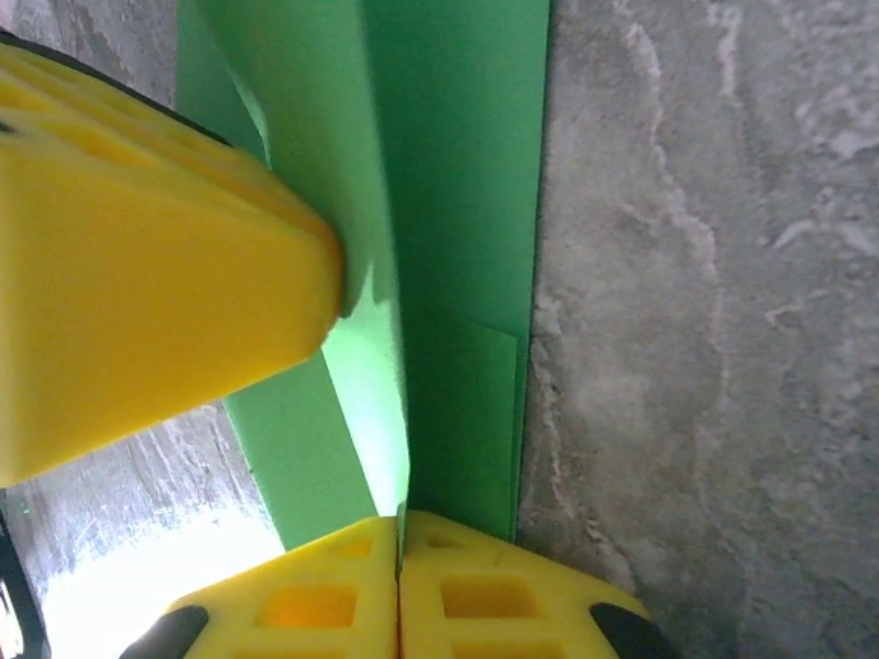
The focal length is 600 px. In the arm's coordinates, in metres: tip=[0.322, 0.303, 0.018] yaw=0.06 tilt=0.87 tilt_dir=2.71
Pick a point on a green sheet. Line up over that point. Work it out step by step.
Green sheet: at (412, 52)
Going straight down, the gripper lands at: (421, 533)
Offset right in the image ≈ 0.006 m
Offset up in the image ≈ 0.073 m
Image right, in the arm's axes = (cos(yaw), sin(yaw)) = (cos(0.06), sin(0.06)) = (0.998, 0.060)
Image up, in the arm's axes = (-sin(yaw), cos(yaw)) = (-0.060, 0.998)
Move = offset right * image right + offset up * image up = 0.006 * (0.998, 0.060) + 0.073 * (-0.060, 0.998) = (0.002, 0.073) m
Target = tip + move = (0.322, 0.303) + (0.002, 0.073) = (0.324, 0.376) m
Distance to move = sqrt(0.002^2 + 0.073^2) = 0.073 m
Lined up to begin with (within 0.02 m)? 0.073 >= 0.02, so no
